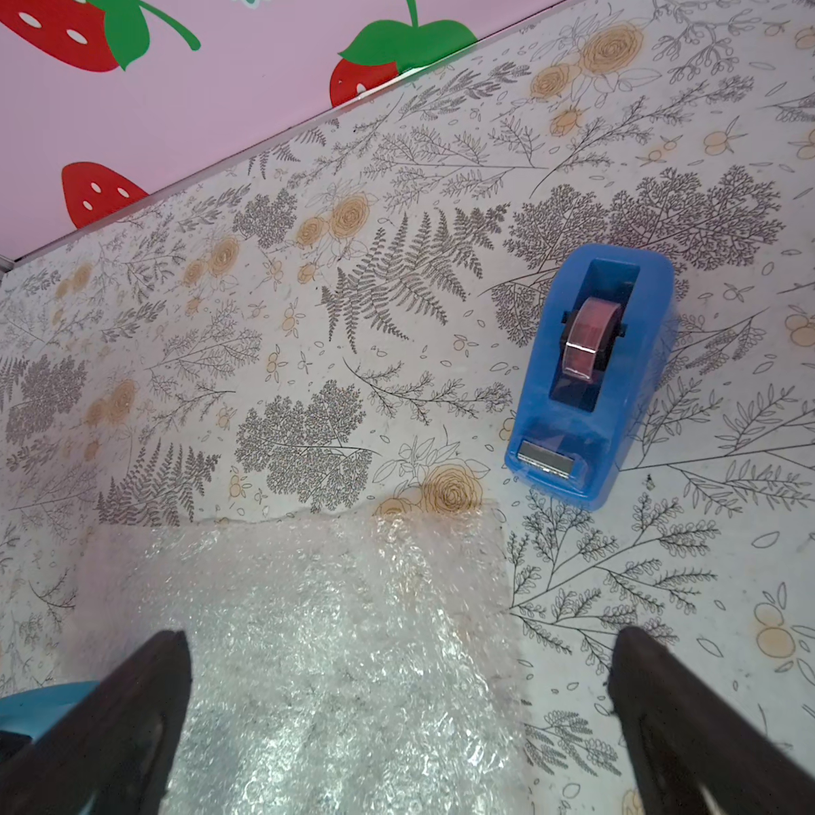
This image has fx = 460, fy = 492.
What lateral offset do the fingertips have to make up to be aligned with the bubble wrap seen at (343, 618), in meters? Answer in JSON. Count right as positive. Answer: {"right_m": -0.035}
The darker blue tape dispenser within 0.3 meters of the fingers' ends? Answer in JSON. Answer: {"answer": true}
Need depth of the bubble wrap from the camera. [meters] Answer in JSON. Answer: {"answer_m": 0.287}
